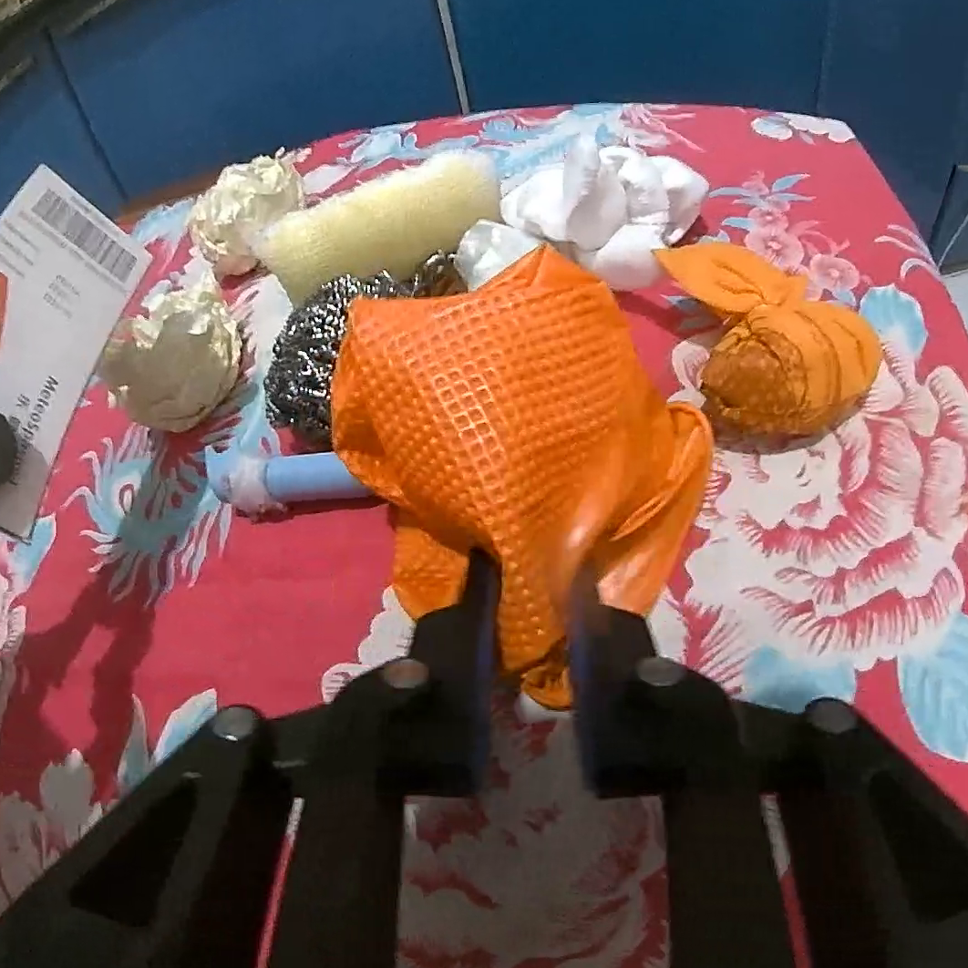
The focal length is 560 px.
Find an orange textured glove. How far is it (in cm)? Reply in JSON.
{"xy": [487, 408], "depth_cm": 10.2}
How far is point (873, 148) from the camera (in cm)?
66.3
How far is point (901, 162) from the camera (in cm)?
69.3
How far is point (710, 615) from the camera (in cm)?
12.1
